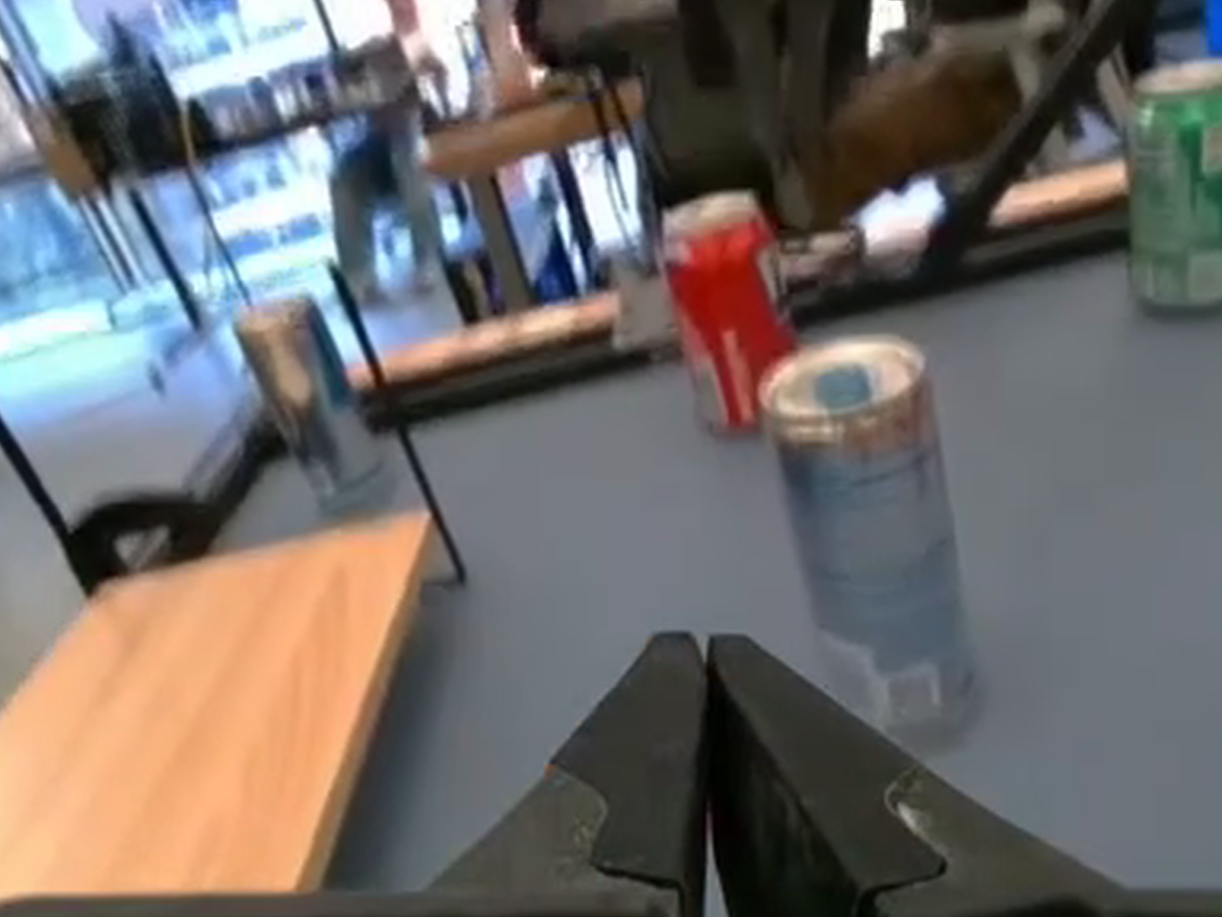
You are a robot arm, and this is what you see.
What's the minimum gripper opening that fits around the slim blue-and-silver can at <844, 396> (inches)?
about 2.0 inches
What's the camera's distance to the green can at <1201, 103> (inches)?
about 20.6 inches
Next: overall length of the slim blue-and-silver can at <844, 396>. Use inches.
about 5.7 inches
